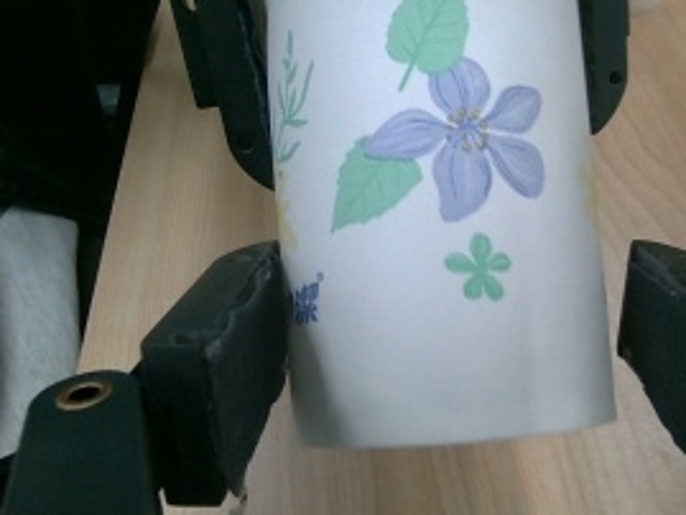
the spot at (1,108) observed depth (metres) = 0.331
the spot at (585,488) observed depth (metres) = 0.161
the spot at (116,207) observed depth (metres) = 0.293
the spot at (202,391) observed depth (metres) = 0.066
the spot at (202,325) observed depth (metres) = 0.069
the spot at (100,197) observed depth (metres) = 0.336
